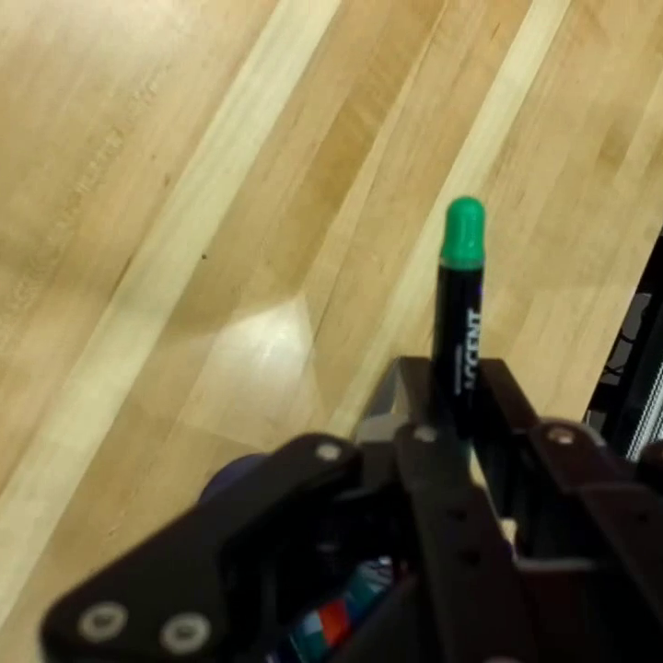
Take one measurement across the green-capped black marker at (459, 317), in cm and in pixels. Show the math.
True size ≈ 1.0 cm
Edge pixels: (435, 316), (481, 318)
Apparent size = √((481 − 435)² + (318 − 316)²) = 46 px
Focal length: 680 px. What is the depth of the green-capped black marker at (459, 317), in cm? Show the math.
Distance = focal length × true size / apparent size = 680 × 1.0 / 46 = 14.8 cm
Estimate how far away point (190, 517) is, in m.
0.10
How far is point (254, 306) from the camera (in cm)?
32.5
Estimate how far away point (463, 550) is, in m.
0.09
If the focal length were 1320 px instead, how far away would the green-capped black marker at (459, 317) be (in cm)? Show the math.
Distance = focal length × true size / apparent size = 1320 × 1.0 / 46 = 28.7 cm
